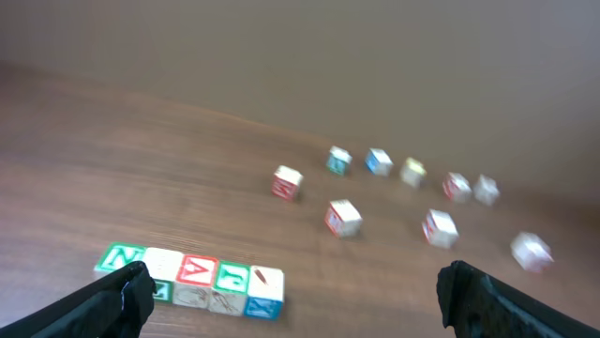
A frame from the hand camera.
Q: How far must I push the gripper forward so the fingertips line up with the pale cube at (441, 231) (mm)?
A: 264 mm
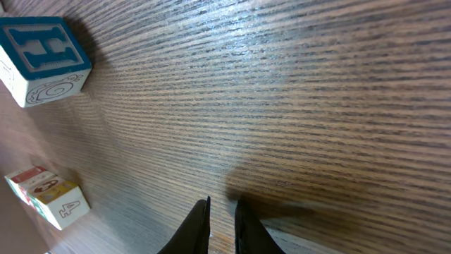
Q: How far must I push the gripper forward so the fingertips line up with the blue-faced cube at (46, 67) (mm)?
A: 31 mm
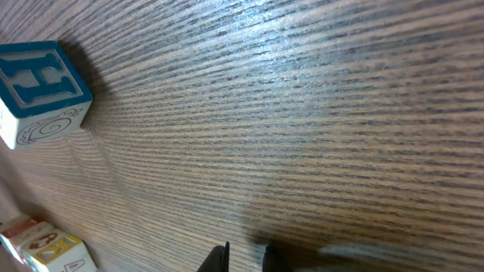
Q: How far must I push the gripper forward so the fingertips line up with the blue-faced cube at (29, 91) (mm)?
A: 32 mm
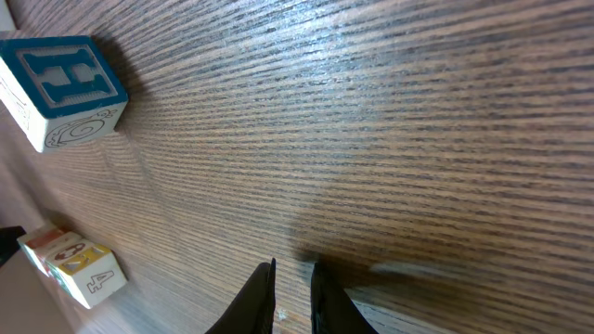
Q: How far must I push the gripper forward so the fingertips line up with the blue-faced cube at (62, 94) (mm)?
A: 32 mm
